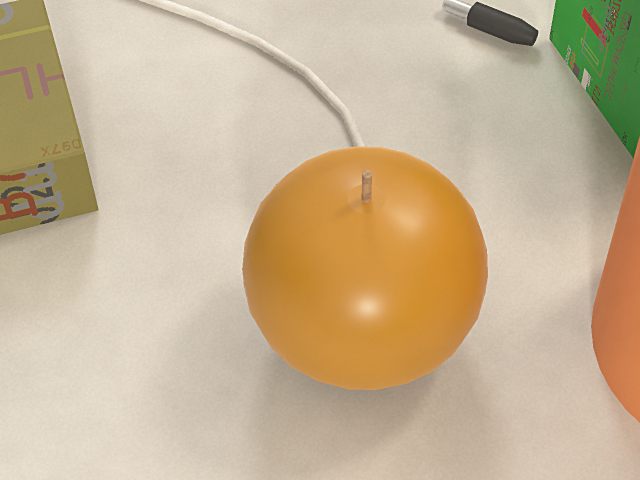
Is it the case that the plug at (x=493, y=21) lies farther from the camera than the spot at pixel (x=484, y=327)? yes
How far do you reckon the plug at (x=493, y=21) is from the spot at pixel (x=337, y=307), in cm? Use a full sentence. The estimated distance from the spot at pixel (x=337, y=307) to the plug at (x=493, y=21) is 16 centimeters.
i need the depth for the spot at pixel (x=267, y=407)
In cm, please. Use a full sentence. The camera is separated from the spot at pixel (x=267, y=407) by 38 centimeters.
Which is closer to where the photo was taken from, the spot at pixel (x=45, y=200) or the spot at pixel (x=337, y=307)? Use a full sentence. Between the spot at pixel (x=45, y=200) and the spot at pixel (x=337, y=307), the lens is nearest to the spot at pixel (x=337, y=307).
The spot at pixel (x=316, y=286) — depth, in cm? Use a full sentence. The distance from the camera to the spot at pixel (x=316, y=286) is 34 centimeters.
